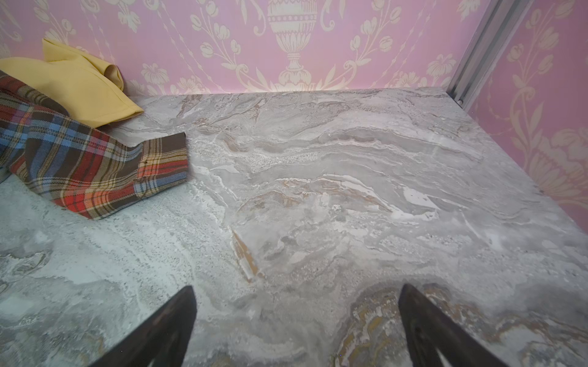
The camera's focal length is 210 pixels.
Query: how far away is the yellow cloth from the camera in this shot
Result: Depth: 0.322 m.
